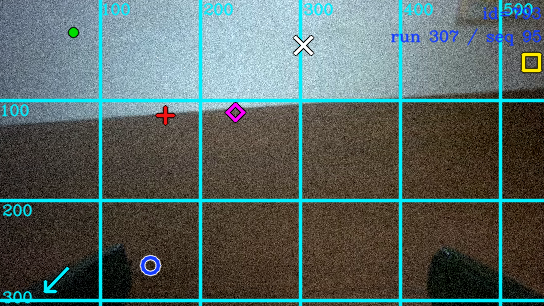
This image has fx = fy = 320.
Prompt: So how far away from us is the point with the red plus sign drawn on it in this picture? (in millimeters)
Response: The point with the red plus sign drawn on it sits about 624 millimetres away.

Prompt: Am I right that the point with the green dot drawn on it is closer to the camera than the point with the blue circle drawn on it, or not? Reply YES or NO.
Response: NO.

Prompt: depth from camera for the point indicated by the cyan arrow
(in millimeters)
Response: Its depth is about 65 millimetres.

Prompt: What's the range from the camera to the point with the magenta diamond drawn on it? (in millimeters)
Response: 611 millimetres from the camera.

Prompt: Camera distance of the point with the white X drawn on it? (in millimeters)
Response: I'd estimate 576 millimetres.

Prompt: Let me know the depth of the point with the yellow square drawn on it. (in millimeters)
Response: Roughly 580 millimetres.

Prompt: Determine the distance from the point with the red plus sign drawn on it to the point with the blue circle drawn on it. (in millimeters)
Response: Around 369 millimetres, point to point.

